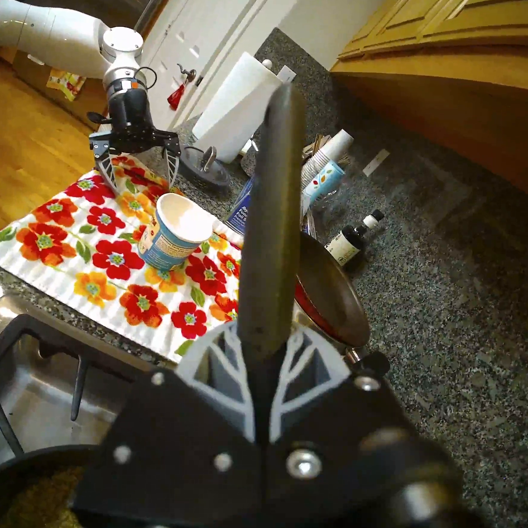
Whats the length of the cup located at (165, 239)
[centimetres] I make the cup located at (165, 239) about 11.5 centimetres.
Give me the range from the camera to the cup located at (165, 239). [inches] It's 15.2 inches away.
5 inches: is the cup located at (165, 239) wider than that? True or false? False.
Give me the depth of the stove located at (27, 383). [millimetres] Roughly 227 millimetres from the viewpoint.
